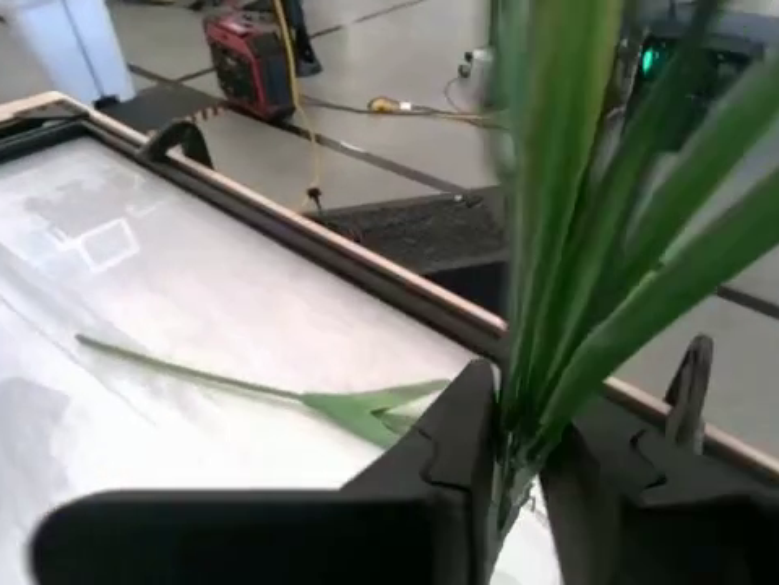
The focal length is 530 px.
The green stem at (x=94, y=343) is at a depth of 39.5 cm.
The lateral offset of the green stem at (x=94, y=343) from the gripper fingertips is 29.2 cm left.
